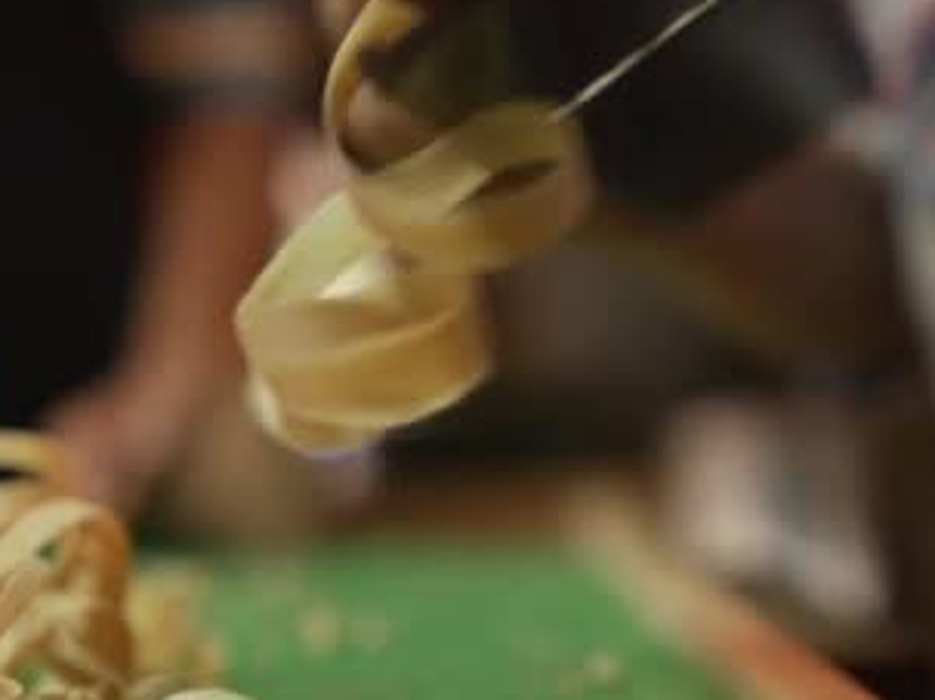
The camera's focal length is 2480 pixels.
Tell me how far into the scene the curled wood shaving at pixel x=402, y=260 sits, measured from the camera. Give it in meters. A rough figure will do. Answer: It's about 0.62 m away.
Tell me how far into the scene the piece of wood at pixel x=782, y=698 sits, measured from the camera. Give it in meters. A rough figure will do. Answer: It's about 0.58 m away.
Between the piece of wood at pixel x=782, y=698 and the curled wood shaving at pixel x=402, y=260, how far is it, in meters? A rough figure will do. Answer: The distance is about 0.14 m.
